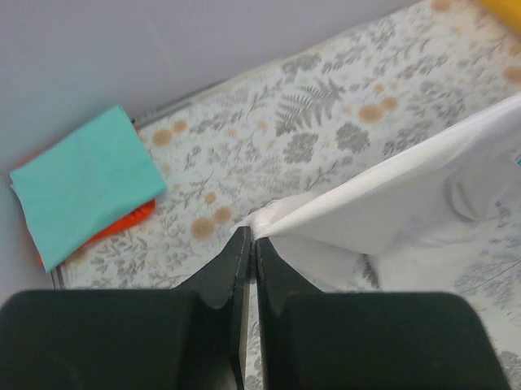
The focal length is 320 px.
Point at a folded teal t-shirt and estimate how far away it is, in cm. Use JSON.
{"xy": [85, 182], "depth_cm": 54.9}
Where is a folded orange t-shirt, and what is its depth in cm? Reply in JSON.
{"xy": [122, 227], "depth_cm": 54.1}
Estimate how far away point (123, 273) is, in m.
0.53
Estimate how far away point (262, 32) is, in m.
0.57
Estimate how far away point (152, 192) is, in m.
0.53
